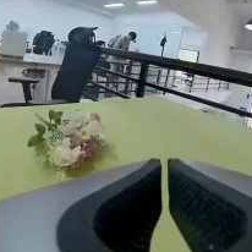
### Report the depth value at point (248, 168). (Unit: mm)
It's roughly 455 mm from the lens.

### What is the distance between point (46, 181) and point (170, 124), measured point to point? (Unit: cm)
It comes to 50.9 cm.

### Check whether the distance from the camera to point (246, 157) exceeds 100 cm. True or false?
false

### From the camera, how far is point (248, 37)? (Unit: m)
4.809 m, roughly.

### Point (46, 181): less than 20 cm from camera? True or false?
false

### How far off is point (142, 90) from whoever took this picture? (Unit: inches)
It's roughly 58.4 in from the lens.

